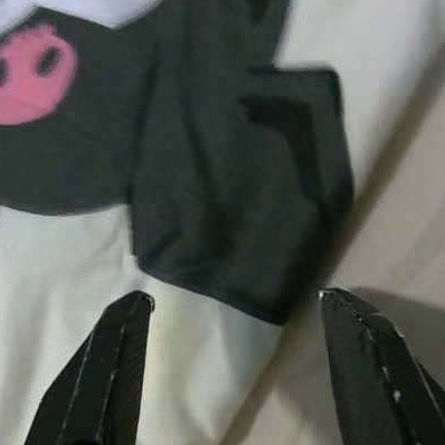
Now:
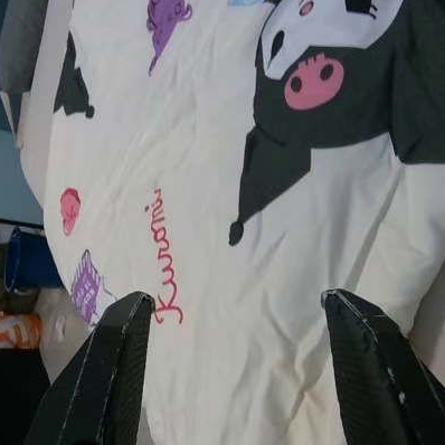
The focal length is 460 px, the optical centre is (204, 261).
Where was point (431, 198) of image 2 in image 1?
[178, 352]
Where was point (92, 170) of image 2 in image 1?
out of view
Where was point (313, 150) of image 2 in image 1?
[0, 209]
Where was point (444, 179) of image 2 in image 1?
[204, 322]
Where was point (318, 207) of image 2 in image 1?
out of view
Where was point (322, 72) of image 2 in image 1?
[42, 60]
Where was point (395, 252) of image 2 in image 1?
hidden
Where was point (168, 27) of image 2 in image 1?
out of view
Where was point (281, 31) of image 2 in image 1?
out of view
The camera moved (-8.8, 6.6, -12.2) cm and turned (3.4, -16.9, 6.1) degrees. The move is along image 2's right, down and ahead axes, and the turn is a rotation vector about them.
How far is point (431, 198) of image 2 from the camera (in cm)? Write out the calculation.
Match in image 1: (178, 352)
Lens distortion: small
Without the rotation = (178, 352) rotated by (-3.4, 16.9, -6.1) degrees = (328, 379)
Disparity in y = 379 - 198 = 181 px
Pixels from centre = 379 - 261 = 118 px
Depth = (focal length * move down - pixels from centre * move ahead) / disparity = (460 * 6.6 - 118 * (-12.2)) / 181 = (3036 - (-1439.6)) / 181 = 4475.6 / 181 = 24.7 cm
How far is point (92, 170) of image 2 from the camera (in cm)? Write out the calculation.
Match in image 1: out of view, so can't triangulate
Estimated depth ~ 59.3 cm
